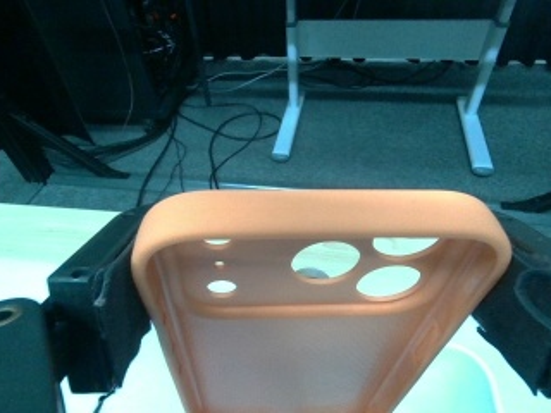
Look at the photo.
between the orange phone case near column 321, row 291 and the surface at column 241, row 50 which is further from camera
The surface at column 241, row 50
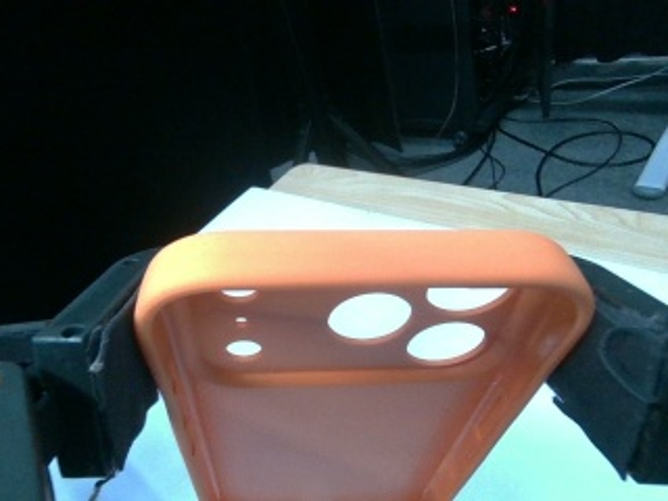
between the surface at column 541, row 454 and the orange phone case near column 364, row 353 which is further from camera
The surface at column 541, row 454
